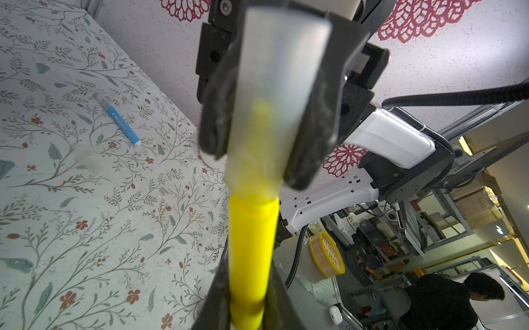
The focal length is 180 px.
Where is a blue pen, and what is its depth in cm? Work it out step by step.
Location: (102, 100)
Endpoints: (98, 95), (140, 145)
Span in pixels = sqrt((140 - 98)^2 + (145 - 95)^2) = 65 px
Real span ≈ 13.6 cm
Depth = focal length * real span / span in pixels = 180 * 13.6 / 65 = 37.7 cm
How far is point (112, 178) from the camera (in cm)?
33.3
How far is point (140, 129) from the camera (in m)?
0.445
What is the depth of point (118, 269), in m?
0.268
